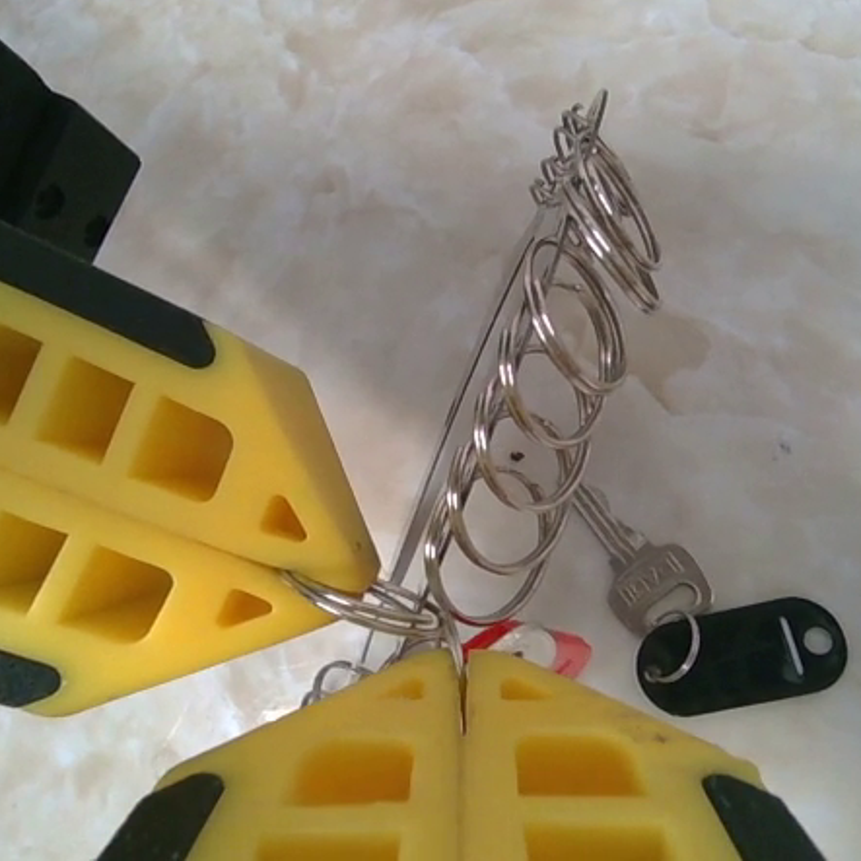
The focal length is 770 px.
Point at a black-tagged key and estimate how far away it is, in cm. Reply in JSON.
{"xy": [780, 648], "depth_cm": 18.0}
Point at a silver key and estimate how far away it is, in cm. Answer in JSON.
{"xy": [650, 570], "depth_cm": 20.0}
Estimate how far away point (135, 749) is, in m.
0.235
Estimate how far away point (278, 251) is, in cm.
29.9
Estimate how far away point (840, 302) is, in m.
0.210
